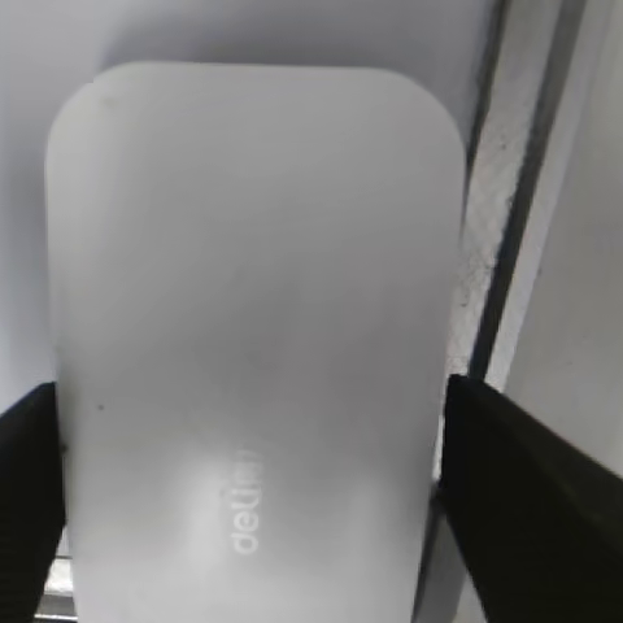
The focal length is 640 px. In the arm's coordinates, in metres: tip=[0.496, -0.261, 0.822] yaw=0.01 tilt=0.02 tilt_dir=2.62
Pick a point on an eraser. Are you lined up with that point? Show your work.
Eraser: pixel (253, 260)
Where the gripper would land: (256, 421)
Gap right in the picture ≈ -0.001 m
Gap up in the picture ≈ 0.037 m
Picture right, in the arm's axes = (cos(yaw), sin(yaw)) = (cos(0.01), sin(0.01)) = (1.000, 0.010)
Picture up, in the arm's axes = (-sin(yaw), cos(yaw)) = (-0.010, 1.000)
Move = gap right · picture right + gap up · picture up = -0.001 · (1.000, 0.010) + 0.037 · (-0.010, 1.000) = (-0.001, 0.037) m
New position = tip + move = (0.496, -0.261) + (-0.001, 0.037) = (0.495, -0.224) m
Length of the move = √((-0.001)² + 0.037²) = 0.037 m
Lined up (within 0.02 m)? 0.037 ≥ 0.02, so no
